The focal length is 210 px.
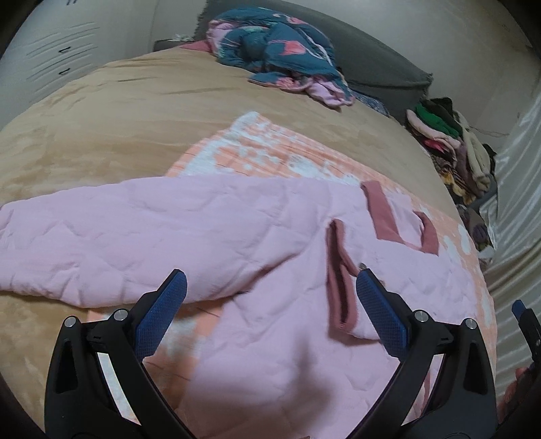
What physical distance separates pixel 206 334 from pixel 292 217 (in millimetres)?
172

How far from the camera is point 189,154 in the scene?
0.331 m

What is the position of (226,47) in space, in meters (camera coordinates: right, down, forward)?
(-0.252, -0.962, 0.886)

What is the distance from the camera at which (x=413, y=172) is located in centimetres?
71.0

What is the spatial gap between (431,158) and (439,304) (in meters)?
1.493

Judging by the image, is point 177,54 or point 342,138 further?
point 177,54

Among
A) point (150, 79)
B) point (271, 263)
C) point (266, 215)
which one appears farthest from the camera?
point (150, 79)

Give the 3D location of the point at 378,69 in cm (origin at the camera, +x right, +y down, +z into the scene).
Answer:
(91.8, -124.5, 128.0)

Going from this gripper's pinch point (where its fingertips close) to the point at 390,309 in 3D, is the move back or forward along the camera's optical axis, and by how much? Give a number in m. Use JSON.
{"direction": "back", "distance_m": 0.059}

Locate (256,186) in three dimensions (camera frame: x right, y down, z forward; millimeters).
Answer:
(-19, -37, 276)

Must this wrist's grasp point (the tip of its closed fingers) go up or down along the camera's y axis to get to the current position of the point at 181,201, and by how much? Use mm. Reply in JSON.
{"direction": "up", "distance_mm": 50}

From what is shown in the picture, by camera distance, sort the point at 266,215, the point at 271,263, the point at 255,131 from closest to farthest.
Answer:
the point at 271,263
the point at 266,215
the point at 255,131

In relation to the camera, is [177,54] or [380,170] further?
[177,54]

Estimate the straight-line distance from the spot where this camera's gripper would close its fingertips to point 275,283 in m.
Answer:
0.080

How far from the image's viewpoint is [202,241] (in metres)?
0.178

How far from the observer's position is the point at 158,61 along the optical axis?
0.725 meters

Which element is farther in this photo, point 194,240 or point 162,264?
point 194,240

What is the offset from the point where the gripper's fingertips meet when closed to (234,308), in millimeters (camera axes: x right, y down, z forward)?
(-34, 53, 50)

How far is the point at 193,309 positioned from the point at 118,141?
0.349 meters

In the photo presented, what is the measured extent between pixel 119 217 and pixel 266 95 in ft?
2.226

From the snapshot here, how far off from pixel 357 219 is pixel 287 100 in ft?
1.987

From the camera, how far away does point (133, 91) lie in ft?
1.498

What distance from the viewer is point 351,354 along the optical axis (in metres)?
0.176

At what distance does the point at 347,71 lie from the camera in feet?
4.455

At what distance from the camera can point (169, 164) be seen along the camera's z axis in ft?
1.006

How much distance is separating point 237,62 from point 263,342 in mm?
1235

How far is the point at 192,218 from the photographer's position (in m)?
0.200
